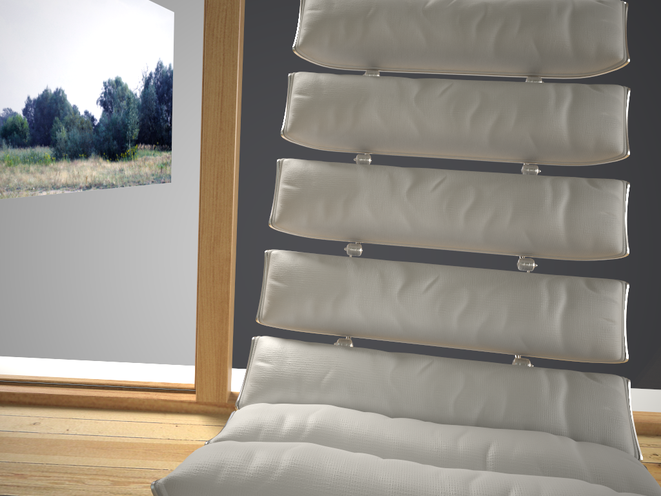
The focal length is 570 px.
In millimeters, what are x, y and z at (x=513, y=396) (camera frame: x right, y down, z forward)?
(253, 228, 790)

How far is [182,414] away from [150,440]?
0.14 metres

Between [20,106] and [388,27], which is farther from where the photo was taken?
[20,106]

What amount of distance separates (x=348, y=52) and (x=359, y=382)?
563mm

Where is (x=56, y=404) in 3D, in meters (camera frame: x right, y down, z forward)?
(-0.69, 0.44, 1.45)

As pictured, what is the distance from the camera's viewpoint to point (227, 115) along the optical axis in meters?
1.35

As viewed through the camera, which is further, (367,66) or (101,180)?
(101,180)

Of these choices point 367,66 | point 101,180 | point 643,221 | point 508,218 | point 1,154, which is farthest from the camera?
point 101,180

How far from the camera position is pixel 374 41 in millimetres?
986

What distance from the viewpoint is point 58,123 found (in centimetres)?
1998

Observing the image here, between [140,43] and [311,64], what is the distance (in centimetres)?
2550

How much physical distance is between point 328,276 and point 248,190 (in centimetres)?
57

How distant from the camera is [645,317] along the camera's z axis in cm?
147

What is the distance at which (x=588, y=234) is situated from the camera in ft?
2.83

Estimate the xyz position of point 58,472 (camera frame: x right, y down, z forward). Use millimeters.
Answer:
(-558, 495, 1174)

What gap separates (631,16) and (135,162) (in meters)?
25.3

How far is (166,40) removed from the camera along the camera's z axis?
26321 millimetres

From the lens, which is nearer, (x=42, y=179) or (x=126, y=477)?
(x=126, y=477)

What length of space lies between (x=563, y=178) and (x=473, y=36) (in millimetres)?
281

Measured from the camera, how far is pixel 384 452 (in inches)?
27.7

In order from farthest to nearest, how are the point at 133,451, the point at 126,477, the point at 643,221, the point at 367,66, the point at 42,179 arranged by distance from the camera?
the point at 42,179, the point at 643,221, the point at 133,451, the point at 126,477, the point at 367,66

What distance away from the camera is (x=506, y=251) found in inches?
36.6

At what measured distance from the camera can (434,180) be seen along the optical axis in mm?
904
